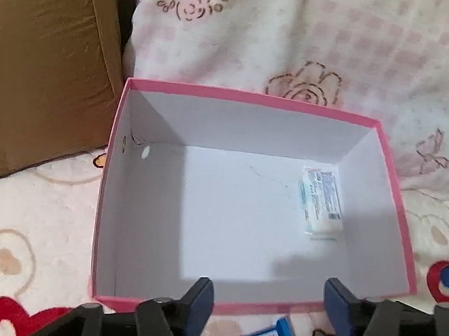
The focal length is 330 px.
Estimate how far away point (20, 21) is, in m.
0.20
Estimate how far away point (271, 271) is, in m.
0.38
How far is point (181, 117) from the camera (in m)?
0.35
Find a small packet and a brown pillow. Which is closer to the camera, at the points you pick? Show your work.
Small packet: pixel (321, 200), depth: about 43.0 cm
Brown pillow: pixel (20, 69), depth: about 23.4 cm
Compare the depths: 23.4 < 43.0
Closer to the camera: brown pillow
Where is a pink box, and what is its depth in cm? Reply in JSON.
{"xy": [395, 218], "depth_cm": 33.8}
